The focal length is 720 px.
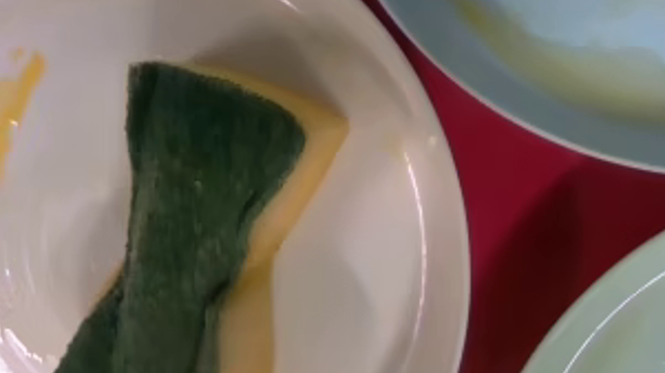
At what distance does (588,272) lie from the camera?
0.182 metres

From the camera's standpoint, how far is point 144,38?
0.671 feet

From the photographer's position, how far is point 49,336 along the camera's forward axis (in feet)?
0.720

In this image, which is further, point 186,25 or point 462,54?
point 186,25

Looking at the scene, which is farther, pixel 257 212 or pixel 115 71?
pixel 115 71

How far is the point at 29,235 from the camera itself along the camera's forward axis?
21.8 cm

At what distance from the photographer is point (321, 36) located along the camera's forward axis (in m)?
0.193

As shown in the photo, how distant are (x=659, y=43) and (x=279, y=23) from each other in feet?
0.323

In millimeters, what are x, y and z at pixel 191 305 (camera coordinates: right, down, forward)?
(-34, 29, 177)

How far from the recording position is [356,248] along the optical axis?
0.640 ft

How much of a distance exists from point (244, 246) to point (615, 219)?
3.71 inches

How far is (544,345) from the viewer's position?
0.165 m

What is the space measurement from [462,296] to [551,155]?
0.143 feet

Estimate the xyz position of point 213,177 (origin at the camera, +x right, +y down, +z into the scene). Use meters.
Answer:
(-0.028, -0.002, 0.171)

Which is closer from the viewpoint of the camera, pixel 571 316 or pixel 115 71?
pixel 571 316

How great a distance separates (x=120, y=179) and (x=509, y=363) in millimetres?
120

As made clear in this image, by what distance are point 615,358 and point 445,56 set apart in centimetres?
8.6

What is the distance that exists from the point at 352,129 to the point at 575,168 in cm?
5.9

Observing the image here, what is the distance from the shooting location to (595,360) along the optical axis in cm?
17.5

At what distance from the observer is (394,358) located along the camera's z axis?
0.640 ft

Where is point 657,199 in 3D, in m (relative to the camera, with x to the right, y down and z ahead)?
(0.082, 0.003, 0.176)
